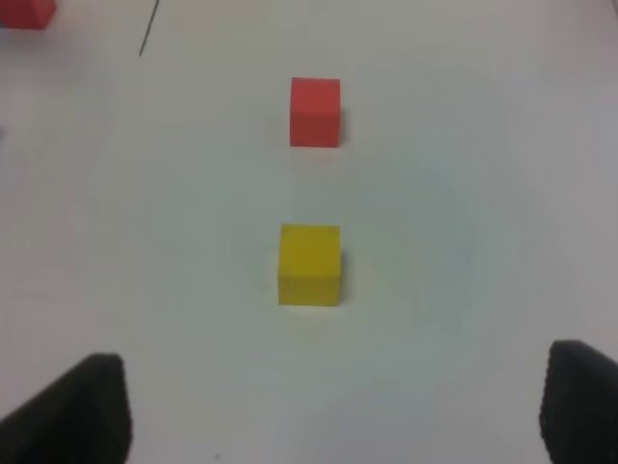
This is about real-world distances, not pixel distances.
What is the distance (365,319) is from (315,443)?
0.290 feet

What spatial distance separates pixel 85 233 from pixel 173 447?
17.5 cm

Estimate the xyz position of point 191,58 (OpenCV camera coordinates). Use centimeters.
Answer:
(-11.2, -16.4, 55.7)

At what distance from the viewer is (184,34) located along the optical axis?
58.0cm

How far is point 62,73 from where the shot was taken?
1.768 feet

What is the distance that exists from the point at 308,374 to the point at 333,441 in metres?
0.043

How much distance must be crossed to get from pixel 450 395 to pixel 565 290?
0.119m

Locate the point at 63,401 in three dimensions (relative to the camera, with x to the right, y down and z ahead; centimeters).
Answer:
(-4.0, 2.7, 9.5)

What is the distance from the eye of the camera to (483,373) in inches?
14.63

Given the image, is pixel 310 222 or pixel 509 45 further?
pixel 509 45

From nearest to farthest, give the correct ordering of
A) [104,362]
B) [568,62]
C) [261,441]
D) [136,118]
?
[104,362] < [261,441] < [136,118] < [568,62]

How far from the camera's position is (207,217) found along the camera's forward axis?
0.443m

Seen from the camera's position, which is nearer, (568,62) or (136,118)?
(136,118)

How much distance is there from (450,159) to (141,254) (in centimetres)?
25.6

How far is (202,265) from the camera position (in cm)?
41.6

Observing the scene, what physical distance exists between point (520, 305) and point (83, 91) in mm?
405

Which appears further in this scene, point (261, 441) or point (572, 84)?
point (572, 84)

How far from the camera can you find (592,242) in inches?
17.20

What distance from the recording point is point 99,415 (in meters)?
0.105

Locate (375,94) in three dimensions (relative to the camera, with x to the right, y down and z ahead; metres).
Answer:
(0.058, -0.125, 0.533)

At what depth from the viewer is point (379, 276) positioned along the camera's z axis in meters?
0.414

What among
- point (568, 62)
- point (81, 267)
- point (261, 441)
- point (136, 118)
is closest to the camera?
point (261, 441)

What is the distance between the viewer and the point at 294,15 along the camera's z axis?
0.604m
